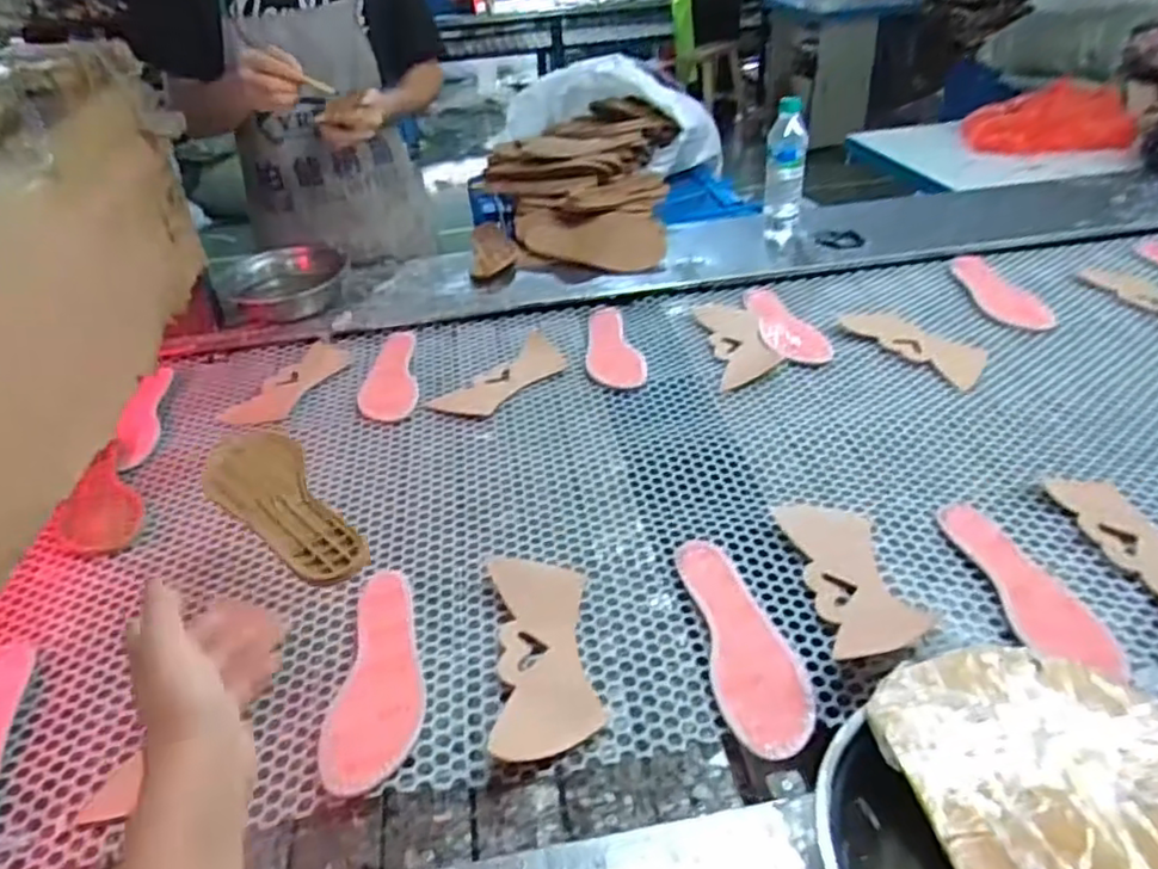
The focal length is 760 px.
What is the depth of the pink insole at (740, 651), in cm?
67.1
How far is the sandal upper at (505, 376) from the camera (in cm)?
106.3
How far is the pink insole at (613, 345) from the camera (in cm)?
111.2
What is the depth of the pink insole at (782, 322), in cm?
112.9
